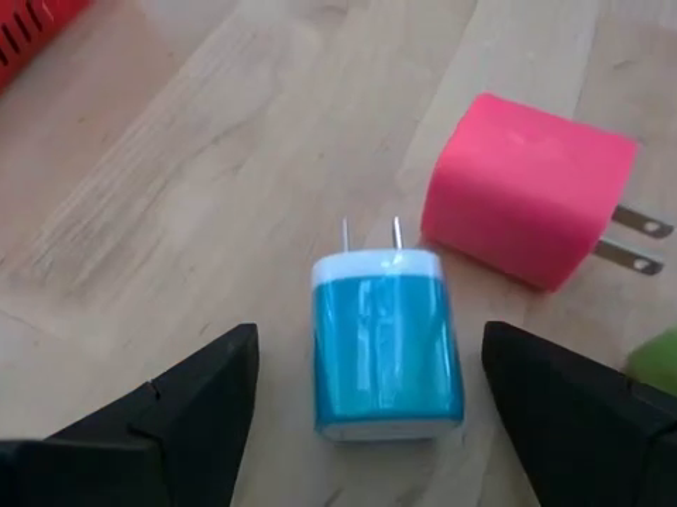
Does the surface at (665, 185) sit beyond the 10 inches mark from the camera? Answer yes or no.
no
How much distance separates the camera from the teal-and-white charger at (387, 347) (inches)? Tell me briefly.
Looks like 3.4 inches.
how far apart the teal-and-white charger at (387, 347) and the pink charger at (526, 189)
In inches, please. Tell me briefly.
roughly 1.9 inches
